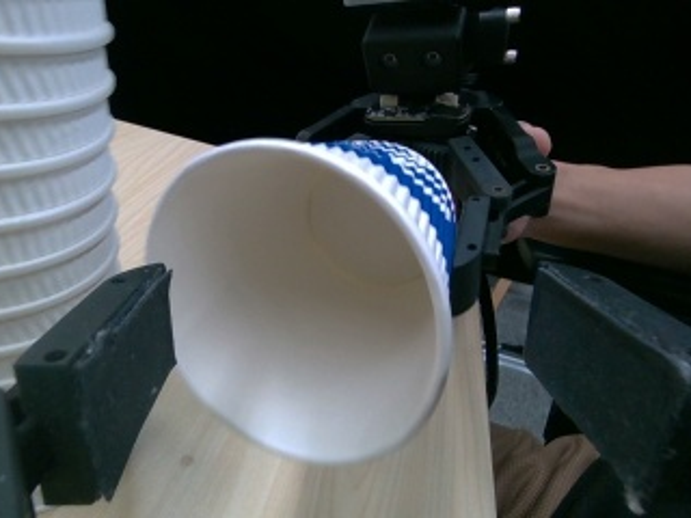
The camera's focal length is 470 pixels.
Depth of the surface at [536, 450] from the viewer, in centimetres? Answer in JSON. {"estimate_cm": 35.5}
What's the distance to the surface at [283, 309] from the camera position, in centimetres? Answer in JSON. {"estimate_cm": 13.9}
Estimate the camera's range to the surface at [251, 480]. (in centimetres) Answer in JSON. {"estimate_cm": 21.8}
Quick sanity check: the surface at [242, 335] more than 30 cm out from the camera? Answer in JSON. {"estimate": false}
